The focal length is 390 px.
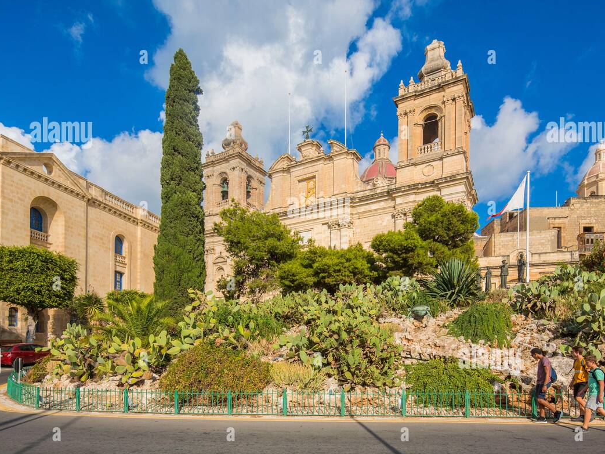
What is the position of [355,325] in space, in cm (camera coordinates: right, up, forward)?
(151, -281, 1097)

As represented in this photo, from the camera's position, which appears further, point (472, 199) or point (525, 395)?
point (472, 199)

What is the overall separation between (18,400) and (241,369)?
6272 millimetres

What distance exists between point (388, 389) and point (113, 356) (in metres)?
8.75

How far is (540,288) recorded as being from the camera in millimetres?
13007

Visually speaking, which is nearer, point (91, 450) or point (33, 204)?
point (91, 450)

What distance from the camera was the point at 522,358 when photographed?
35.5 feet

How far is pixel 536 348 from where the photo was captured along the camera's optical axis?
8.53 metres

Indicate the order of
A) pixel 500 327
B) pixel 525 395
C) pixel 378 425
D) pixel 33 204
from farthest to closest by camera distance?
pixel 33 204
pixel 500 327
pixel 525 395
pixel 378 425

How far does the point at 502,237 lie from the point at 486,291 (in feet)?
86.9

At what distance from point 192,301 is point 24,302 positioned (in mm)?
12408

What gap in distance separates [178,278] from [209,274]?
86.1 ft

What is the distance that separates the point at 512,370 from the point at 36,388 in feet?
41.1

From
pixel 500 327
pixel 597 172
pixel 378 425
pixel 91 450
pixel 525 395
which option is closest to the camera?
pixel 91 450

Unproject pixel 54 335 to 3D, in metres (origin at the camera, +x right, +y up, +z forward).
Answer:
(-19.22, -8.41, 30.80)

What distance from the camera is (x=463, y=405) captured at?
925cm

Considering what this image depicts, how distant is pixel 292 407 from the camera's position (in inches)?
367

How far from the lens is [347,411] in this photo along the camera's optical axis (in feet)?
29.4

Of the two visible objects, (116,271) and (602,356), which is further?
(116,271)

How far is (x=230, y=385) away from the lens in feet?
32.3

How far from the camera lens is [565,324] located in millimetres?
11696

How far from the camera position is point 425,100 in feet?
119

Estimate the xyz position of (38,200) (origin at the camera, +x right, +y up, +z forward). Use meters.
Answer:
(-20.60, 2.09, 31.35)
